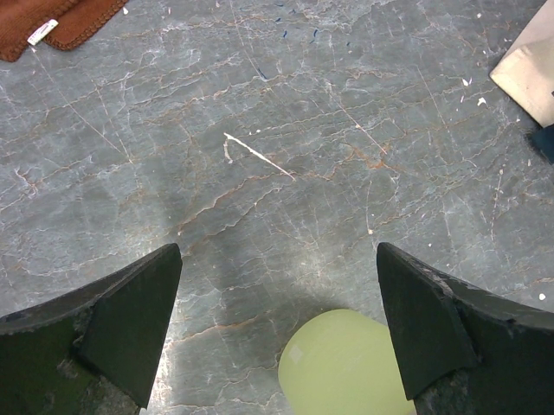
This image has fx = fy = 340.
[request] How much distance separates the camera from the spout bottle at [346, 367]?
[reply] approximately 7.4 in
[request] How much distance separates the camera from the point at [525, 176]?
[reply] approximately 13.2 in
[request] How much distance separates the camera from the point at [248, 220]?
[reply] approximately 10.7 in
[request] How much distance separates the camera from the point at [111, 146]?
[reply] approximately 9.9 in
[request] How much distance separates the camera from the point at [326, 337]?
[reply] approximately 9.1 in
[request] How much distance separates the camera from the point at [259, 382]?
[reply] approximately 10.4 in
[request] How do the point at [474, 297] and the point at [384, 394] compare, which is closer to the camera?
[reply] the point at [474, 297]
